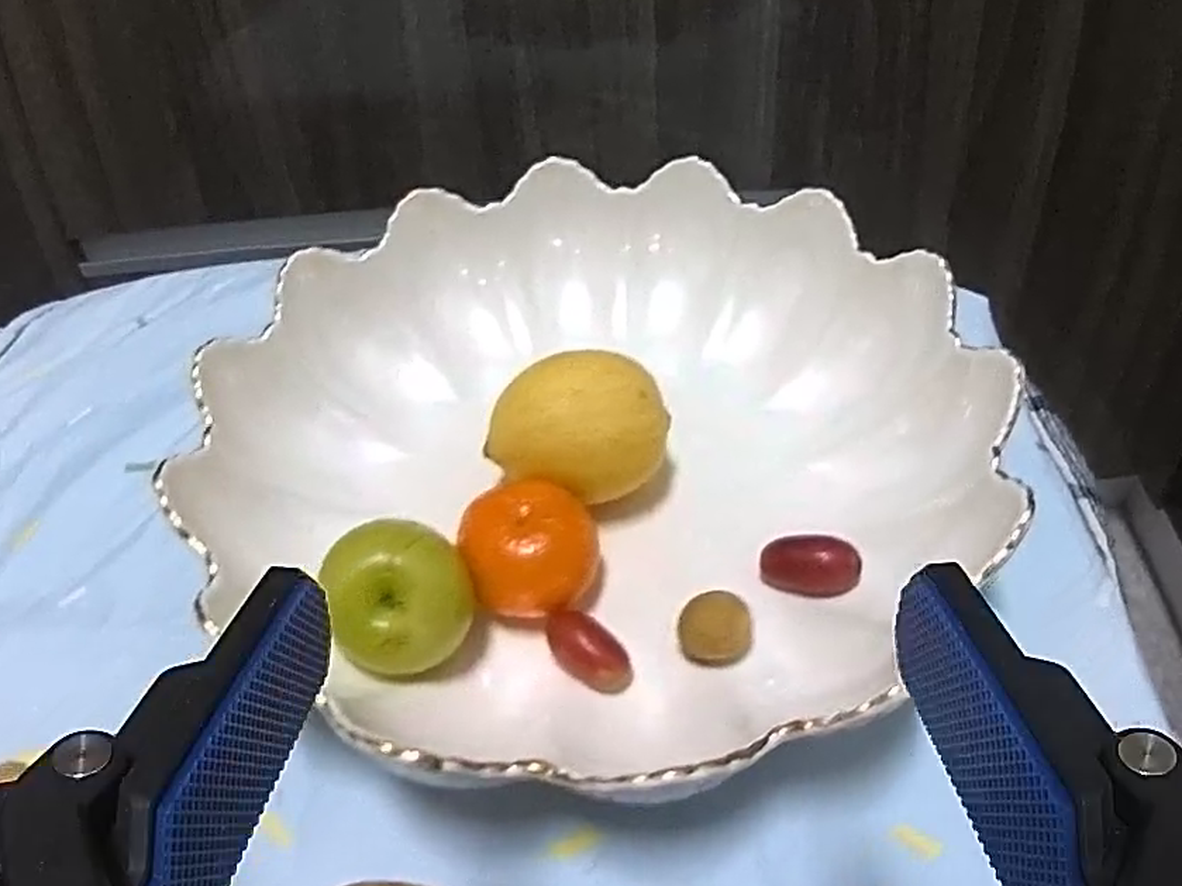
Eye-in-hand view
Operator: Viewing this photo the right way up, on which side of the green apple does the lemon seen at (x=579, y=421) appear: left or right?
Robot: right
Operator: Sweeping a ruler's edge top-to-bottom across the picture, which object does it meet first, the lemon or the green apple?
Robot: the lemon
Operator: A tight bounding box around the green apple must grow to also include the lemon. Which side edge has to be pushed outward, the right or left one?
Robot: right
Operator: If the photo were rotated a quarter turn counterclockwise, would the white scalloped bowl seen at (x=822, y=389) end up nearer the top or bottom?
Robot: top
